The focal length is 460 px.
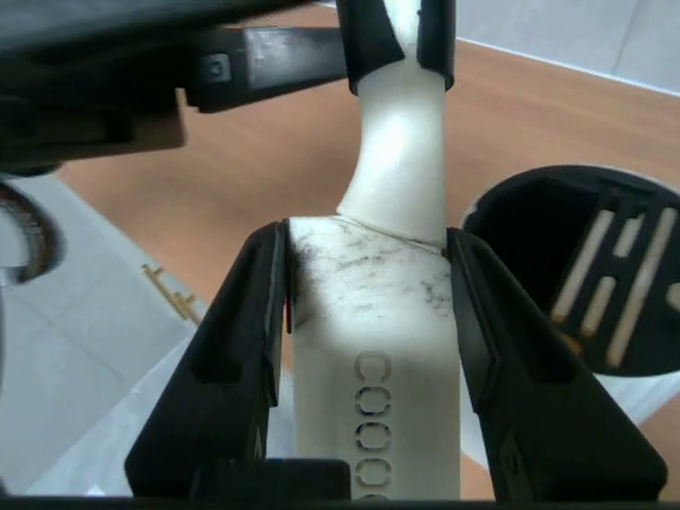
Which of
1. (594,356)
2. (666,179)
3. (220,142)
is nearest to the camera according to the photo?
(594,356)

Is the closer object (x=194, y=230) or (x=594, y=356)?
(x=594, y=356)

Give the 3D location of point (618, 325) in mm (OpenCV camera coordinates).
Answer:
(145, 37, 240)

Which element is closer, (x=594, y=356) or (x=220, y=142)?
(x=594, y=356)

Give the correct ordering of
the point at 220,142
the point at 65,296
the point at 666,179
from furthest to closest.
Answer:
the point at 65,296, the point at 220,142, the point at 666,179

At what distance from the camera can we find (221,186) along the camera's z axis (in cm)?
67.5

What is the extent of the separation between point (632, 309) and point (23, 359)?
1178 mm

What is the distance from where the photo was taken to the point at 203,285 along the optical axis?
21.71 inches

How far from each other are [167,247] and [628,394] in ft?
1.77

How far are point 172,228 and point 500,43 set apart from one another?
57.7 centimetres

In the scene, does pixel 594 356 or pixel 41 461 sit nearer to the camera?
pixel 594 356

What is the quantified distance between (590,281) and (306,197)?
1.398ft

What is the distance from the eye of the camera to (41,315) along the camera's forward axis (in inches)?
39.34

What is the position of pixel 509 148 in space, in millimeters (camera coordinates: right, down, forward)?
(231, -146, 631)

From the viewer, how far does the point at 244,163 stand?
0.70 metres

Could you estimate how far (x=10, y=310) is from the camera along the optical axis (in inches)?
37.25

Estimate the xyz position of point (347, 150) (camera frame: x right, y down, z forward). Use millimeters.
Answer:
(11, -155, 685)

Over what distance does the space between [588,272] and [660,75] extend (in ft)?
1.66

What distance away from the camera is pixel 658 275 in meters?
0.25

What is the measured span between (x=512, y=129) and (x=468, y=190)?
0.480ft

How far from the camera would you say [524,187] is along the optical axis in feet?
0.96

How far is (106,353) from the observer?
117.6cm

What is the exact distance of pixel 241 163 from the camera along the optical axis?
0.71m
